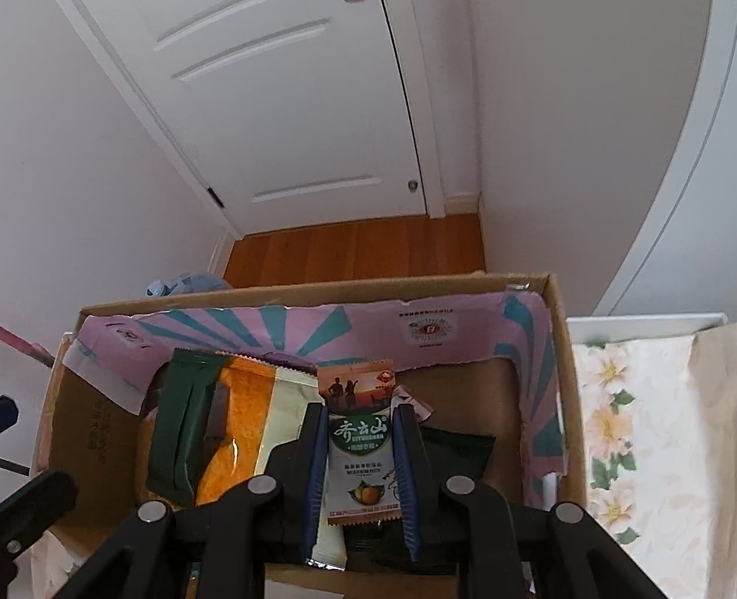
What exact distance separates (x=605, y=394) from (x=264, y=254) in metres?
1.333

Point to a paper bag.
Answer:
(722, 394)

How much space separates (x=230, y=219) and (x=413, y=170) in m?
0.748

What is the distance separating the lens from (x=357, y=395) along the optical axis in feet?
0.395

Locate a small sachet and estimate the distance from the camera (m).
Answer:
[360,441], 0.112 m

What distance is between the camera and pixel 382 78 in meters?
0.824

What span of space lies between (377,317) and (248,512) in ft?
0.390

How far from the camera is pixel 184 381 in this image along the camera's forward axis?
0.634ft

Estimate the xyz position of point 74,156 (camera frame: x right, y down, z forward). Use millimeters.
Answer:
(-768, -398, 661)

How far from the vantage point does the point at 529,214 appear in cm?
48.7

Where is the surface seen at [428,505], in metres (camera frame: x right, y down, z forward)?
(0.014, 0.047, 0.072)

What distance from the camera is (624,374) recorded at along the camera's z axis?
0.202 meters

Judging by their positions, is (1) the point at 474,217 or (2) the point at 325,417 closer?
(2) the point at 325,417

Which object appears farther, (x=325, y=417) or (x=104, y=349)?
(x=104, y=349)

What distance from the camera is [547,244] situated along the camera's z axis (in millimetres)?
393

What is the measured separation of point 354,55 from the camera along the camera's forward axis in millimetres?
764

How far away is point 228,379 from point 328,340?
0.060 meters

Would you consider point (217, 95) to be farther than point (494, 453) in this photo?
Yes

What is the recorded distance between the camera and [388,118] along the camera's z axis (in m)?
0.943
